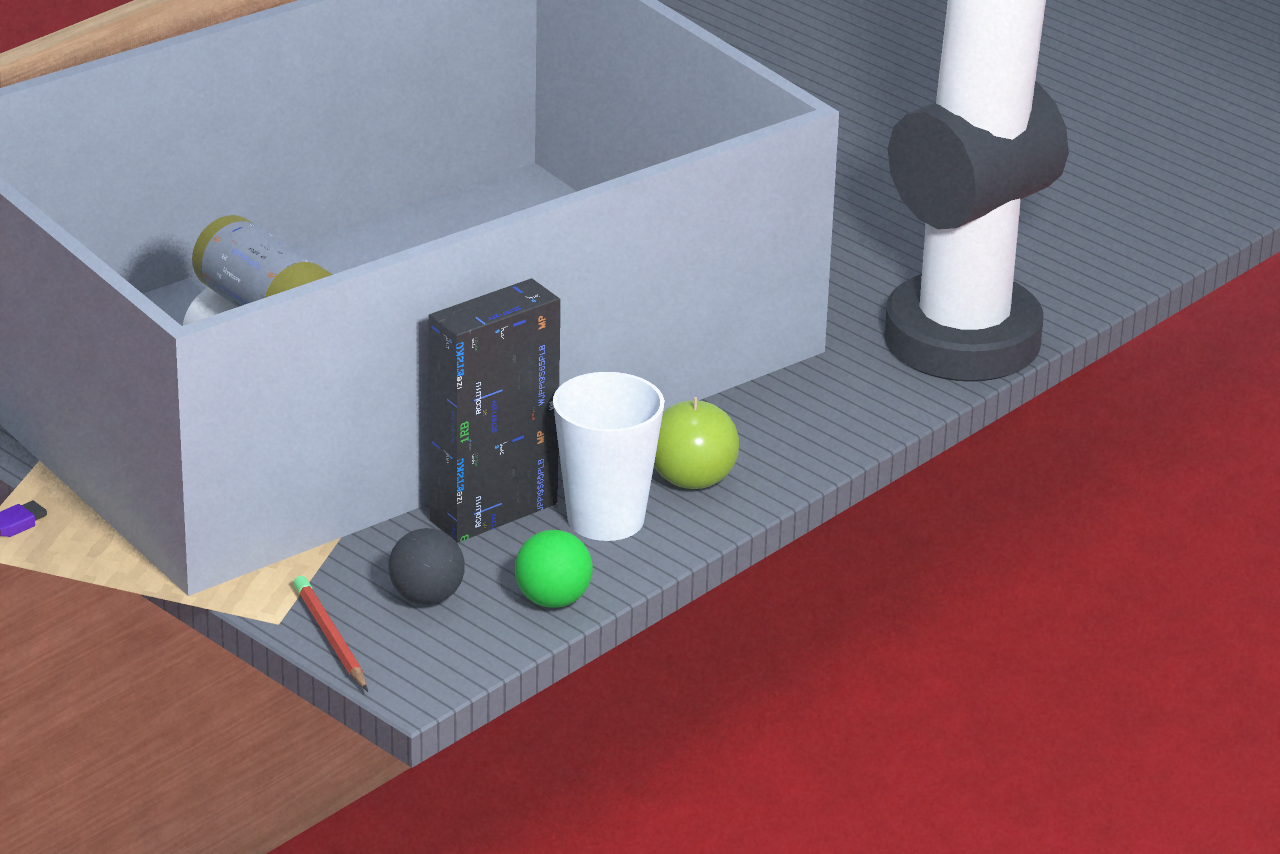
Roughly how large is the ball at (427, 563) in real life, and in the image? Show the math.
True size ≈ 5.5 cm
Endpoints: (427, 528), (427, 604)
Size in pixels = 604 - 528 = 76 px
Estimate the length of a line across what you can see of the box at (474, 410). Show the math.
True size ≈ 9.6 cm
Endpoints: (429, 410), (553, 410)
Size in pixels = 553 - 429 = 124 px
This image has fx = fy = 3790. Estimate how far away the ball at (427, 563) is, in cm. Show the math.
Distance from the camera = focal length * true size / size in pixels = 3790 * 5.5 / 76 = 274.3 cm
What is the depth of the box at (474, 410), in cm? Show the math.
Distance from the camera = focal length * true size / size in pixels = 3790 * 9.6 / 124 = 293.4 cm
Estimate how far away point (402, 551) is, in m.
2.740
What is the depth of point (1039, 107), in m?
2.981
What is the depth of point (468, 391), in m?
2.769
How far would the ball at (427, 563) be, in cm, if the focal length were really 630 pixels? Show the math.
Distance from the camera = focal length * true size / size in pixels = 630 * 5.5 / 76 = 45.6 cm
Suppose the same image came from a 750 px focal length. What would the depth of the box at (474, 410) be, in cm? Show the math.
Distance from the camera = focal length * true size / size in pixels = 750 * 9.6 / 124 = 58.1 cm
